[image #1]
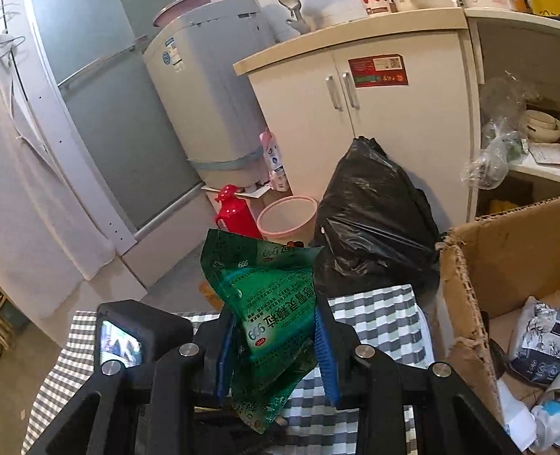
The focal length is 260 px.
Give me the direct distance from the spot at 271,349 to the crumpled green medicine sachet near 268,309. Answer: 1.7 cm
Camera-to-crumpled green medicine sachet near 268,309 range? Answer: 10.3 cm
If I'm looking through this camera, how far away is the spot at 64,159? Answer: 85.5 cm
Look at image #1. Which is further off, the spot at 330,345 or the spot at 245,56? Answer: the spot at 245,56
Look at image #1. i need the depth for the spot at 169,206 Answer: 130.7 cm
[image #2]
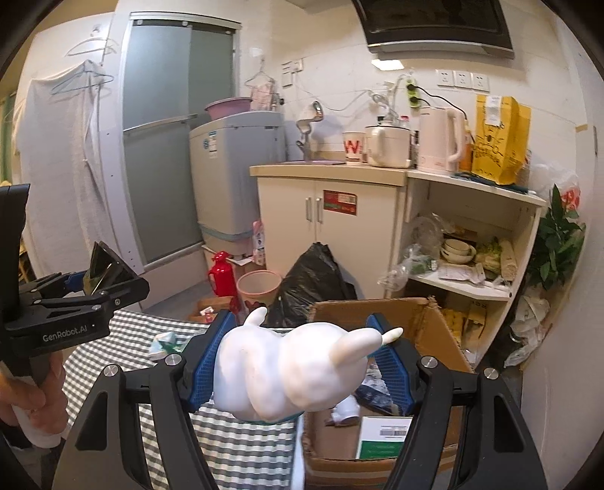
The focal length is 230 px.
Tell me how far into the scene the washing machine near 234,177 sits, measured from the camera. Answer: 109.9 cm
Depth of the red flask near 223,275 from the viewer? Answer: 119.3 cm
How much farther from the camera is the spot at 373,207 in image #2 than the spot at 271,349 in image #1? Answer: 66.5 cm
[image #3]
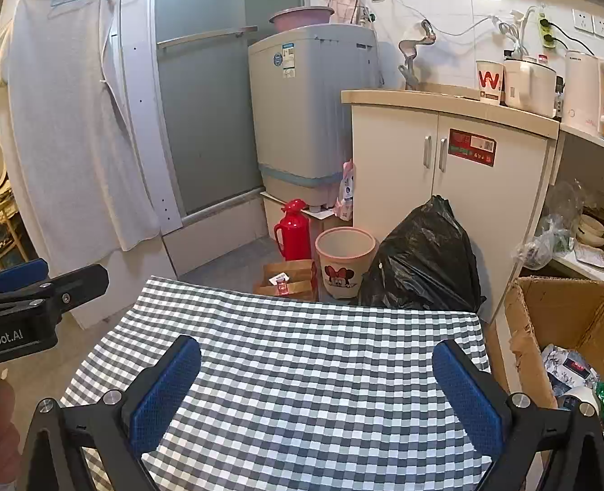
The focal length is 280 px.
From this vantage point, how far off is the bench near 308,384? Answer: 29.9 cm
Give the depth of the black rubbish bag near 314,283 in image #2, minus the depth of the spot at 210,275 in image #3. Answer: -48.4 cm
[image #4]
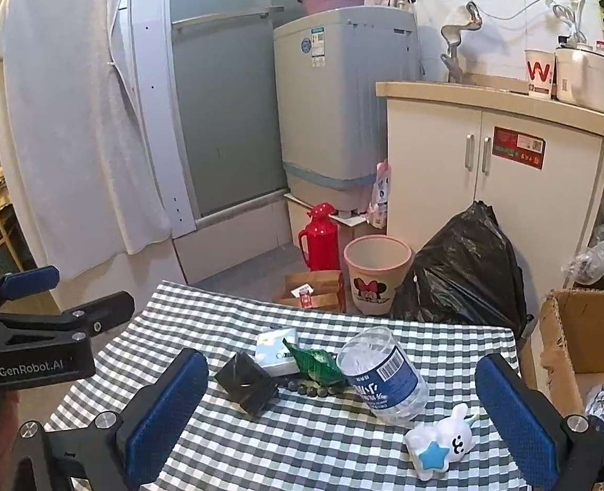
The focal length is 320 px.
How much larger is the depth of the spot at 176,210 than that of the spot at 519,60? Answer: 48.5 cm
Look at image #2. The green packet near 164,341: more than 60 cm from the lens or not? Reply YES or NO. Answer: NO
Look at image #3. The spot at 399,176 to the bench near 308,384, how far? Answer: 78.5 cm
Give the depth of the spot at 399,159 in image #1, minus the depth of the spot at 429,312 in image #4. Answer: -17.8 cm
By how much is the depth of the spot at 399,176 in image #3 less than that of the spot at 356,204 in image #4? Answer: 32.5 cm
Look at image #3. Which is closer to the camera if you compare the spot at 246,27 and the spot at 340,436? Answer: the spot at 340,436
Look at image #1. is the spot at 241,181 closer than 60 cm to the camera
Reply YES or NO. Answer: NO
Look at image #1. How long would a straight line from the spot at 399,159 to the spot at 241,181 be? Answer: 65.4 cm
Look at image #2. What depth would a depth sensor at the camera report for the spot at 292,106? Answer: 126.5 cm
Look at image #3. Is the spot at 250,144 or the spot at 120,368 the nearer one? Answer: the spot at 120,368
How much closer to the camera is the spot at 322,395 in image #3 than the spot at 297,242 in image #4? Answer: 135.0 cm
